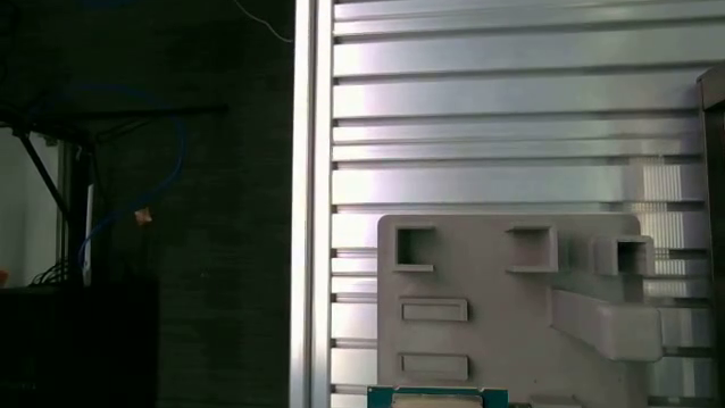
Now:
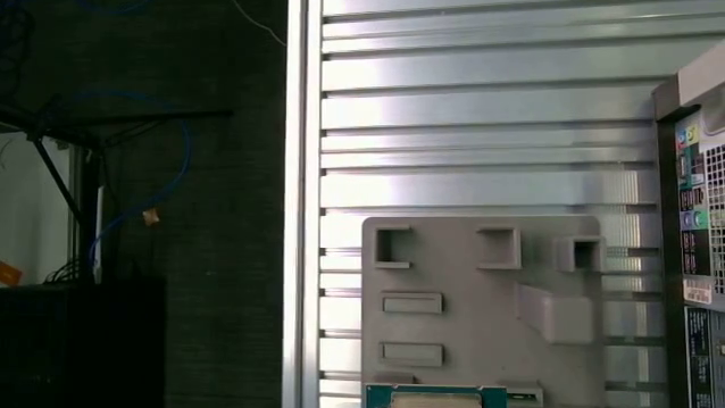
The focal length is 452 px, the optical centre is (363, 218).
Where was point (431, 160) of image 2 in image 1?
[453, 153]
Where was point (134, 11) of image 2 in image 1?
[126, 4]
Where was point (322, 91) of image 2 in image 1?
[333, 77]
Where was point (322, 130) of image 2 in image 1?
[333, 119]
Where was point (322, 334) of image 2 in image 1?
[333, 344]
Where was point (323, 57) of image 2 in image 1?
[334, 40]
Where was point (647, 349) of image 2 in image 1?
[692, 361]
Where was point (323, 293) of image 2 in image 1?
[334, 299]
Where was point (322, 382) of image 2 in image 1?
[333, 396]
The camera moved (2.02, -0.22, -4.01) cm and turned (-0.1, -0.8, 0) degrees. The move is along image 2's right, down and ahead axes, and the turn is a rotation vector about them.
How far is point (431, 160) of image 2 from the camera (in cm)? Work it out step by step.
Same point in image 1: (453, 153)
Lens distortion: small
Without the rotation = (453, 153) rotated by (0.1, 0.8, 0) degrees = (460, 152)
Shift in x = 460 - 431 = 29 px
Pixels from centre = 460 - 363 = 97 px
Depth = (focal length · move right - pixels from centre · move ahead) / shift = (452 · 2.02 - 97 · (-4.01)) / 29 = (913.04 - (-388.97)) / 29 = 1302.01 / 29 = 44.9 cm
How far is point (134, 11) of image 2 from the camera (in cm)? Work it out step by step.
Same point in image 1: (126, 4)
Lens distortion: small
Without the rotation = (126, 4) rotated by (0.1, 0.8, 0) degrees = (134, 5)
Shift in y = 5 - 11 = -6 px, too small to triangulate
Depth ≈ 142.9 cm
